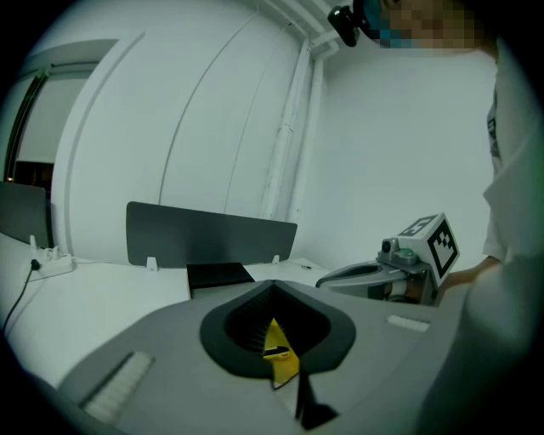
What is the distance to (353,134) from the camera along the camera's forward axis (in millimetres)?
772

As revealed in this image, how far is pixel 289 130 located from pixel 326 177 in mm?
465

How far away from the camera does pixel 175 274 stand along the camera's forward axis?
395 mm

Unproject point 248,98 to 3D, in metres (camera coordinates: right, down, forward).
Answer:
(-0.131, -0.652, 0.554)

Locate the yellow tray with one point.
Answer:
(279, 361)

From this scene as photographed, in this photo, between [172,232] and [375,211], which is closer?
[172,232]

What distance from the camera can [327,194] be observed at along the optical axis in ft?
2.969

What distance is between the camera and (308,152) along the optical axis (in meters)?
0.788

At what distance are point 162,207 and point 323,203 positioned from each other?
3.105ft

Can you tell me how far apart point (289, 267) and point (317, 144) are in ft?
3.121

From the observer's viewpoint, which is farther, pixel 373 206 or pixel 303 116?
pixel 303 116

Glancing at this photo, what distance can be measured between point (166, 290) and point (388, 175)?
3.853 ft

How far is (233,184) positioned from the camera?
623mm

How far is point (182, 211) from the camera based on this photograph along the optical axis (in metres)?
0.400

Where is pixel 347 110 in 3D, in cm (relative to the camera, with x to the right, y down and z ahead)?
(62.8, -89.2, 80.2)

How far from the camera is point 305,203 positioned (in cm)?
94.3

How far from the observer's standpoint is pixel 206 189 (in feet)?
1.808

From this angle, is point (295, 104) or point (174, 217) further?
point (295, 104)
